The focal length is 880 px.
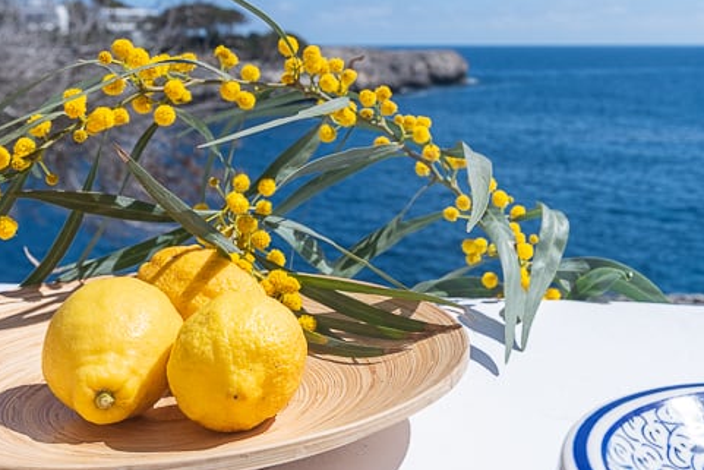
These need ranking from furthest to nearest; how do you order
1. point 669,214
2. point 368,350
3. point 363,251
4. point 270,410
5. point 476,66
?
point 476,66
point 669,214
point 363,251
point 368,350
point 270,410

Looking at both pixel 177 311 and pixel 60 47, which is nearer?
pixel 177 311

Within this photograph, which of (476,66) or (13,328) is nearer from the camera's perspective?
(13,328)

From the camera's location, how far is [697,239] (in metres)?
13.1

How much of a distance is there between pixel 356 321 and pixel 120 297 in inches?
9.3

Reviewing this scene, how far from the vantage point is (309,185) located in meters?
0.99

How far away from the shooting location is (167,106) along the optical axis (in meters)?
0.71

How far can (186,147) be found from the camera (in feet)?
25.1

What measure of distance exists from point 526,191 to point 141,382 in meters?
15.9

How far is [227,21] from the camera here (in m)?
6.96

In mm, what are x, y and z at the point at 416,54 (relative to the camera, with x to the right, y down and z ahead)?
(2343, -6550, 31867)

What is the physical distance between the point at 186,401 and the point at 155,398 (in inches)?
1.9

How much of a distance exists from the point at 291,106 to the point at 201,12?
6171 millimetres

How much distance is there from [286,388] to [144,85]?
30cm

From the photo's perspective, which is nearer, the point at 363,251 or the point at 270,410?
the point at 270,410

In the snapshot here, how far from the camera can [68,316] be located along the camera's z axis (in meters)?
0.60

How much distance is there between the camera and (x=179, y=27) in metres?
6.82

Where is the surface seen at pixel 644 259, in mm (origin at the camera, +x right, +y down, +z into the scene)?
(4040, 343, 12076)

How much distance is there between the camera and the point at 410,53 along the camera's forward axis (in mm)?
31869

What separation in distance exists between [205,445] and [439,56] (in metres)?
33.7

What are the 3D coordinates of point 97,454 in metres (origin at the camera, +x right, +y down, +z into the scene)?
(-0.16, 0.14, 0.56)

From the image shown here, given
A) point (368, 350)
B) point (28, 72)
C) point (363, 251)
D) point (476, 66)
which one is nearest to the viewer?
point (368, 350)

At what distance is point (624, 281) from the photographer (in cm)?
110
